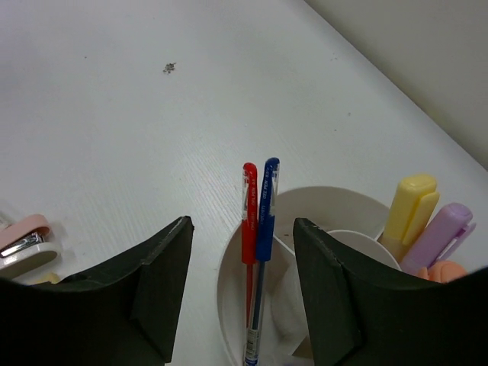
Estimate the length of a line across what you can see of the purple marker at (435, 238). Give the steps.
Physical span ≈ 1.9 cm
Edges: (425, 230), (451, 253)
Span in pixels = √((451 - 425)² + (253 - 230)²) = 35 px
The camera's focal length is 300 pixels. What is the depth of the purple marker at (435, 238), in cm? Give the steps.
Distance from the camera = focal length × physical span / span in pixels = 300 × 1.9 / 35 = 16.3 cm
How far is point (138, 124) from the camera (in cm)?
35.2
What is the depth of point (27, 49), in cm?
40.5
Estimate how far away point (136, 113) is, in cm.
35.9
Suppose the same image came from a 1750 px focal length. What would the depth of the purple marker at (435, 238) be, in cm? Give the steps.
Distance from the camera = focal length × physical span / span in pixels = 1750 × 1.9 / 35 = 95.0 cm
